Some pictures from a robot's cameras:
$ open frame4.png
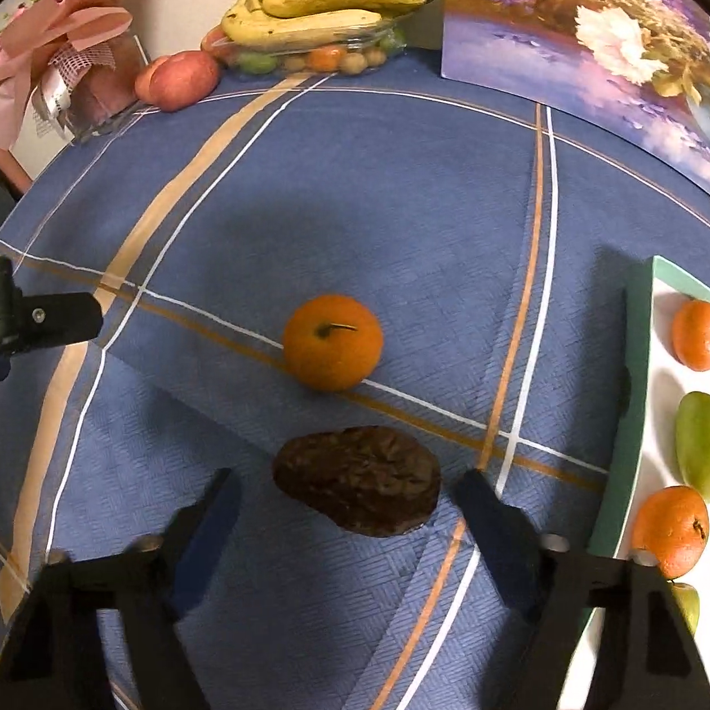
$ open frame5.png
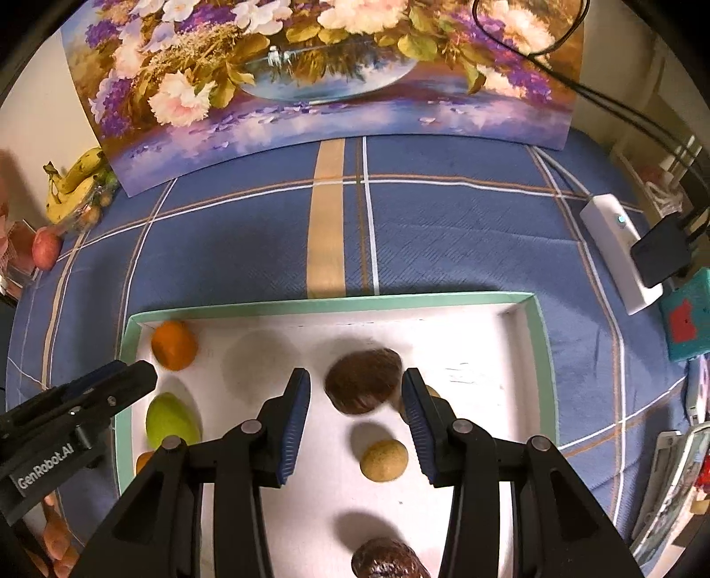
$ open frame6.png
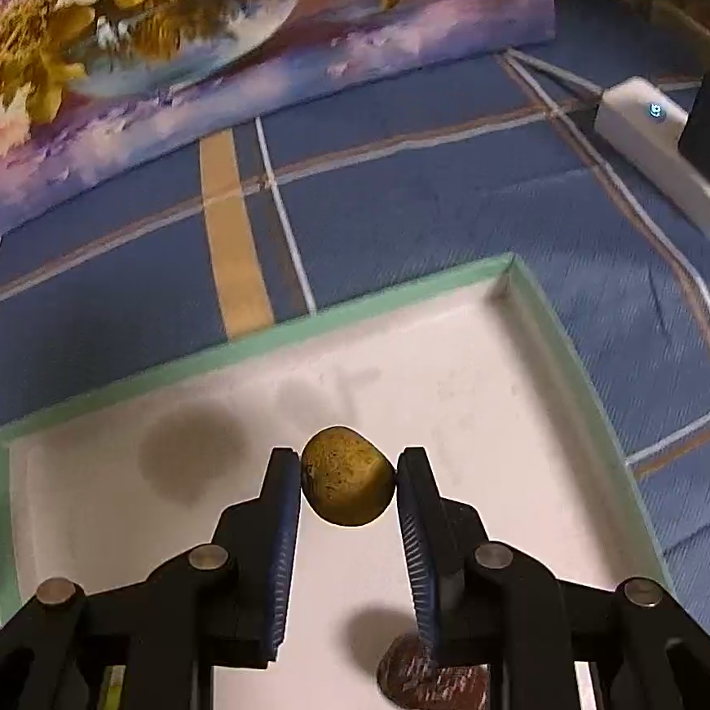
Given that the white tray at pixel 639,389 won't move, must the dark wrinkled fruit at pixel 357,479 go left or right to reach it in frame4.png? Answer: right
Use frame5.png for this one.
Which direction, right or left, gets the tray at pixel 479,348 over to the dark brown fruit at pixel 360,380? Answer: left
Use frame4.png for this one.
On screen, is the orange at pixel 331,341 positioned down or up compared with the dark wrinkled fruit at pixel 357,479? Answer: up
